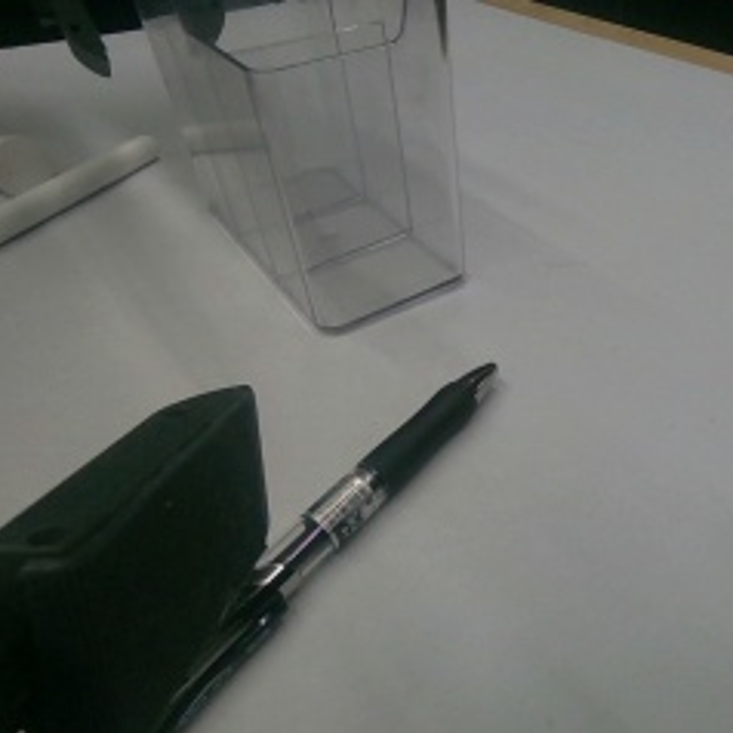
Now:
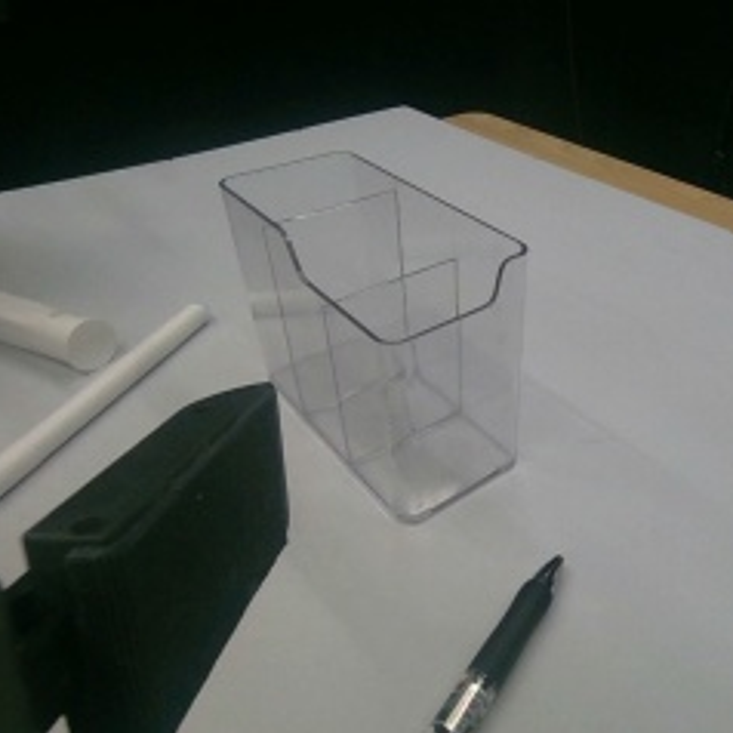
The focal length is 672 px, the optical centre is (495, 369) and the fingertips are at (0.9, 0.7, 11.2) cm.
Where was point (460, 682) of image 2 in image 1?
[344, 476]
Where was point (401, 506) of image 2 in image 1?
[324, 318]
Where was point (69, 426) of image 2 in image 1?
out of view
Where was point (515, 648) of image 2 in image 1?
[422, 451]
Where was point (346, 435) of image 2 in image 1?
[275, 253]
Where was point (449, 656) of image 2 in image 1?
[344, 461]
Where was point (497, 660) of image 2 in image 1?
[394, 460]
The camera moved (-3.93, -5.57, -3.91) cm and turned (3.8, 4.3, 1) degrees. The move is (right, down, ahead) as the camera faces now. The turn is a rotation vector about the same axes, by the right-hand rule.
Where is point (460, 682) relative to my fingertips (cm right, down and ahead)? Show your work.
Same point in image 1: (344, 476)
Lens distortion: small
Corrected for the turn = (344, 476) rotated by (-3.8, -4.3, -1) degrees = (290, 528)
Parallax in x = 290 - 460 = -170 px
Pixels from centre = 290 - 495 = -205 px
Depth = (focal length * move right - pixels from centre * move ahead) / parallax = (672 * (-3.93) - (-205) * (-3.91)) / (-170) = (-2640.96 - 801.55) / (-170) = -3442.51 / (-170) = 20.3 cm
Right of the camera = (x - centre x) * depth / focal length = (460 - 495) * 20.3 / 672 = -1.1 cm
Down from the camera = (y - centre y) * depth / focal length = (682 - 369) * 20.3 / 672 = 9.5 cm
From the fingertips = (right, down, depth) - fingertips = (-1.1, 9.5, 20.3) - (0.9, 0.7, 11.2) = (-2.0, 8.8, 9.1) cm
Would the fingertips close on that exact spot? no
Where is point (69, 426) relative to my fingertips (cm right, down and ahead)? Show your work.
Same point in image 1: out of view, so can't triangulate
Depth ≈ 29.2 cm
Right of the camera ≈ -18.7 cm
Down from the camera ≈ 2.5 cm
From the fingertips = (right, down, depth) - fingertips = (-18.7, 2.5, 29.2) - (0.9, 0.7, 11.2) = (-19.6, 1.8, 18.0) cm
Would the fingertips close on that exact spot? no
